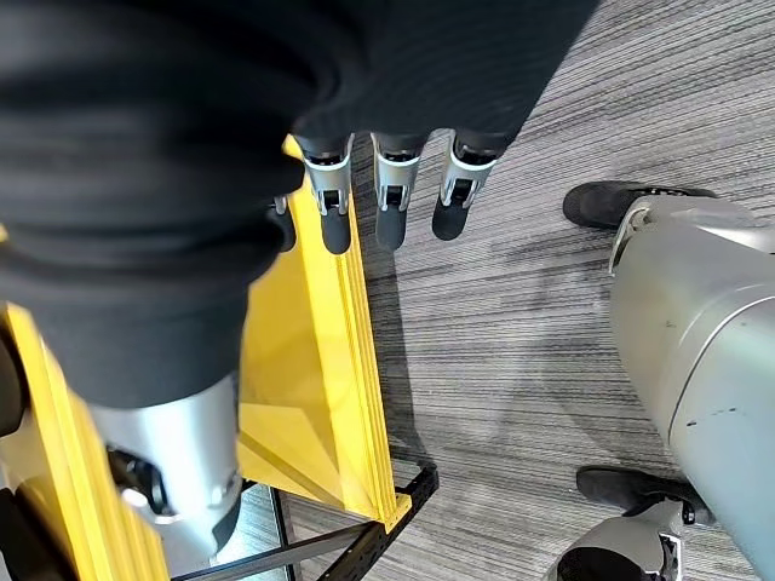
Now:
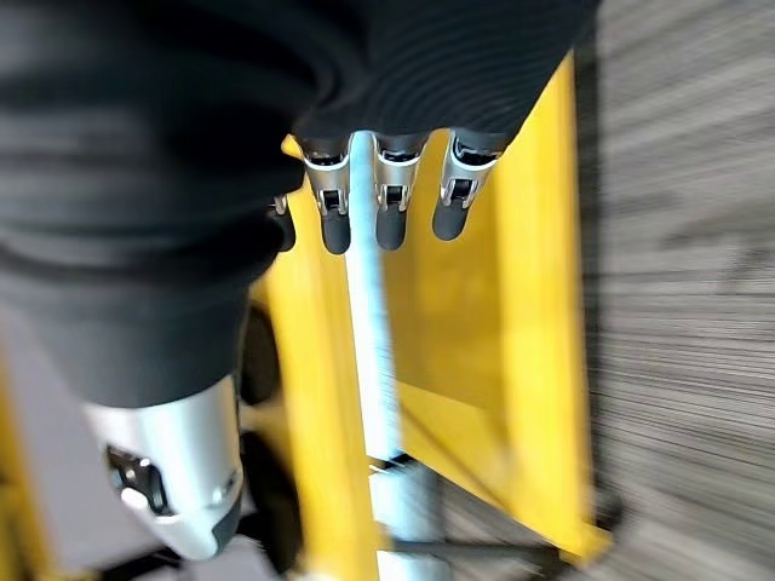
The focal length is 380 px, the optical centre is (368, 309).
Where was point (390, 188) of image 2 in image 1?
on the gripper
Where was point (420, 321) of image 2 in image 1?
hidden
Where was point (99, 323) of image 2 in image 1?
on the gripper
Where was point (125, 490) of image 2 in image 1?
on the gripper
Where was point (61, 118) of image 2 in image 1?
on the gripper
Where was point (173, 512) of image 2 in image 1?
on the gripper
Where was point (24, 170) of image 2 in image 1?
on the gripper
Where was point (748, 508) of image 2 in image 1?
[501, 446]
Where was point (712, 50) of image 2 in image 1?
hidden
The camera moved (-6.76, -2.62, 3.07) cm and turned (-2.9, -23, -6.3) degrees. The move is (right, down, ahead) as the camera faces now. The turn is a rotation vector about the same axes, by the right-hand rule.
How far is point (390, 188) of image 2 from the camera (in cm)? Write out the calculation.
Match in image 1: it moves with the camera, so can't triangulate
Depth: about 15.5 cm
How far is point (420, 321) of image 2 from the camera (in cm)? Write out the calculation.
Match in image 1: hidden, so can't triangulate
Depth: about 78.4 cm
